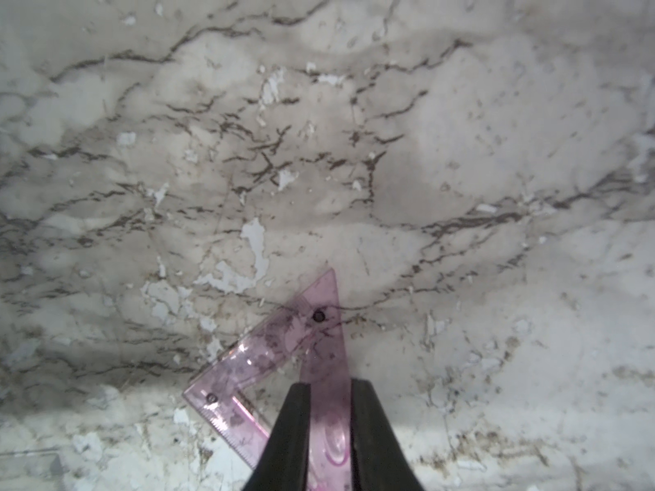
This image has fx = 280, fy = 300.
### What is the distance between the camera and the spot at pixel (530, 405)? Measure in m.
The depth is 0.101 m.

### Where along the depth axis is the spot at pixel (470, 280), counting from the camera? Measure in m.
I'd say 0.092 m.

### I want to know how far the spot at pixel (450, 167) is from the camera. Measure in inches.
Estimated at 3.4 in.

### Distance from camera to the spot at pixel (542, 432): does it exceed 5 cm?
yes

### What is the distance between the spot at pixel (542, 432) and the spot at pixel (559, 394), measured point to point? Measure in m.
Roughly 0.015 m.

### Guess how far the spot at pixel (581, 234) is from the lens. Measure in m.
I'd estimate 0.090 m.

